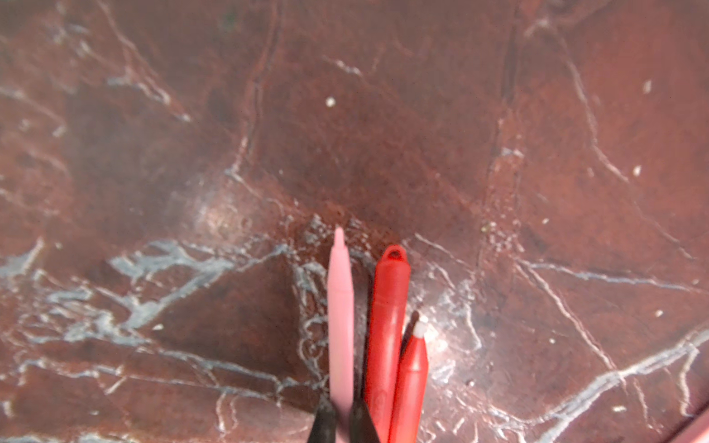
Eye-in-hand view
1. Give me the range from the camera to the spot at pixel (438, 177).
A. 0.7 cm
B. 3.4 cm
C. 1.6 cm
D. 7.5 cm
D
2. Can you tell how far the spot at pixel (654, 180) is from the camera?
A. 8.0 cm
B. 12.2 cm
A
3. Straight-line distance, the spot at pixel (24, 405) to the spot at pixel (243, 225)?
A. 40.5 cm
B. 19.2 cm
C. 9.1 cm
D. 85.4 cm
C
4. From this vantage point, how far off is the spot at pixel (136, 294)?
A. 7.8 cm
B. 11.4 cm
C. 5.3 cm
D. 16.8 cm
A
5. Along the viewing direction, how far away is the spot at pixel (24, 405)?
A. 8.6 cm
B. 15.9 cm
A
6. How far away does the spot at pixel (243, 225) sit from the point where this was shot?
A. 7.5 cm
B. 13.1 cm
A
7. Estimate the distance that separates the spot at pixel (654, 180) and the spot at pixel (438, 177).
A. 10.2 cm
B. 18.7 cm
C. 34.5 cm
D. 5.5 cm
D
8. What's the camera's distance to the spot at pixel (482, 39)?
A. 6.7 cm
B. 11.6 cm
A
